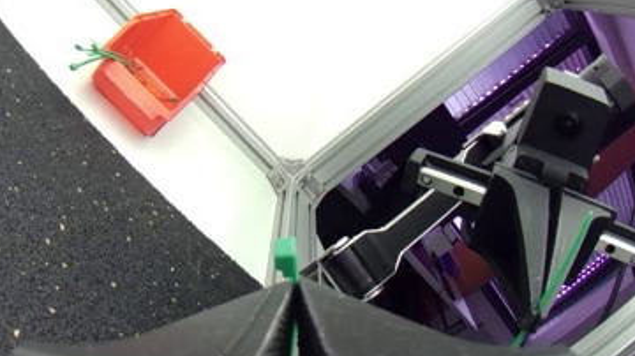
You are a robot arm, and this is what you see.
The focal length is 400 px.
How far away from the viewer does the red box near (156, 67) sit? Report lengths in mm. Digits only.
679
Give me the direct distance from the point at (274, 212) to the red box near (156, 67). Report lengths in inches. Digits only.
14.1
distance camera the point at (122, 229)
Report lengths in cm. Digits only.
38.2
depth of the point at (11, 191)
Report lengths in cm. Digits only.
28.0
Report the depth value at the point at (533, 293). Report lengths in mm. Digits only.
138
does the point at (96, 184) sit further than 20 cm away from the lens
yes
